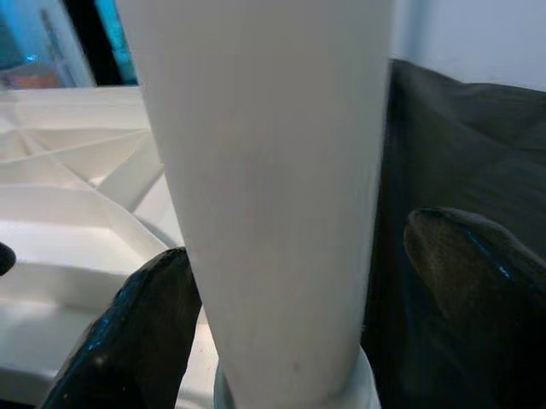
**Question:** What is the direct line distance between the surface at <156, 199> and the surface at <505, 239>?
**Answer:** 27.9 centimeters

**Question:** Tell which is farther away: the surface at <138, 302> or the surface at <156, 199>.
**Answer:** The surface at <156, 199>

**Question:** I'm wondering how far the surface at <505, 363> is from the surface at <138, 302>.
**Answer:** 7.1 centimeters

